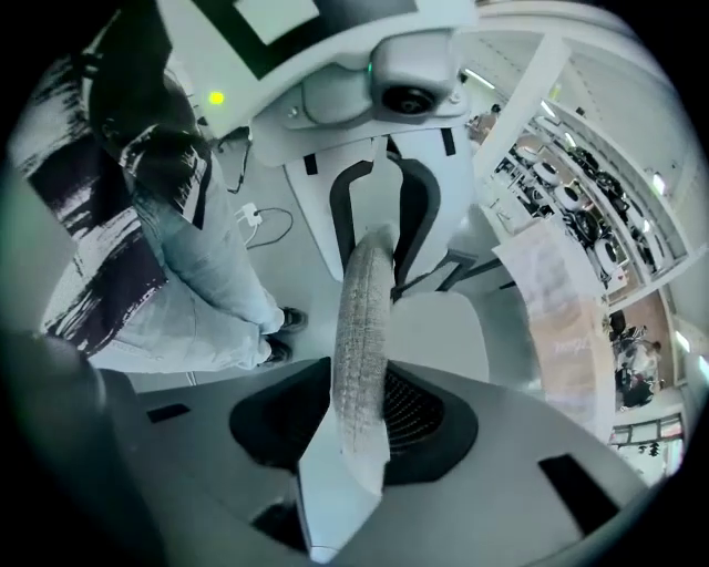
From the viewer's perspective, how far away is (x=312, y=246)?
110.6cm

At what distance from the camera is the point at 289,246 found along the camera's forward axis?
107.8cm

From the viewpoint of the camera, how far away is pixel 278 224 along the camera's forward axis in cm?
113.5

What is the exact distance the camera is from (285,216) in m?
1.170
